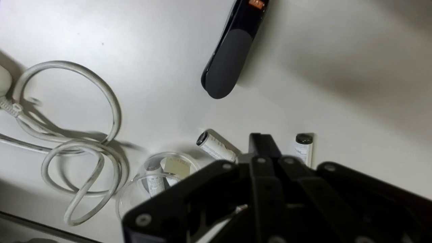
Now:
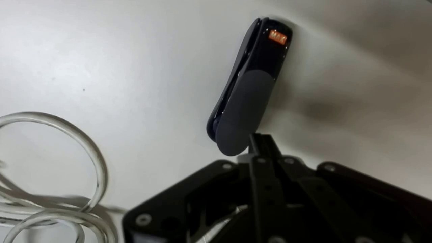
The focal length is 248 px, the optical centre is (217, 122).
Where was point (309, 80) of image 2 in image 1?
[288, 42]
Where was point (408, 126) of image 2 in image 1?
[371, 86]
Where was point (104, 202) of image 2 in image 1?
[118, 138]
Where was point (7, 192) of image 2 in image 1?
[43, 125]
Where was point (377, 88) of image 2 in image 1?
[345, 51]
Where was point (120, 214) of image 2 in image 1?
[131, 150]
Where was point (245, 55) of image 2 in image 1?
[231, 17]
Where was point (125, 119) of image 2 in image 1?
[135, 69]
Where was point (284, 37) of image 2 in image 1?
[261, 3]
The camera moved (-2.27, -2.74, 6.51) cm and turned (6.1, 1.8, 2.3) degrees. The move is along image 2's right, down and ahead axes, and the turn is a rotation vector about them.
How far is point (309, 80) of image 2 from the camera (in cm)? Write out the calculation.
In image 1: (288, 42)
Lens distortion: small
Without the rotation = (288, 42) rotated by (-6.1, -1.8, -2.3) degrees = (275, 68)
Disparity in x = 275 - 309 = -34 px
Pixels from centre = 275 - 217 = 58 px
Depth = (focal length × move right - pixels from centre × move ahead) / disparity = (248 × (-2.27) - 58 × 6.51) / (-34) = (-562.96 - 377.58) / (-34) = -940.54 / (-34) = 27.7 cm
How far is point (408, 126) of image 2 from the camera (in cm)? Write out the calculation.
In image 1: (371, 86)
Lens distortion: small
Without the rotation = (371, 86) rotated by (-6.1, -1.8, -2.3) degrees = (358, 107)
Disparity in x = 358 - 408 = -50 px
Pixels from centre = 358 - 217 = 141 px
Depth = (focal length × move right - pixels from centre × move ahead) / disparity = (248 × (-2.27) - 141 × 6.51) / (-50) = (-562.96 - 917.91) / (-50) = -1480.87 / (-50) = 29.6 cm
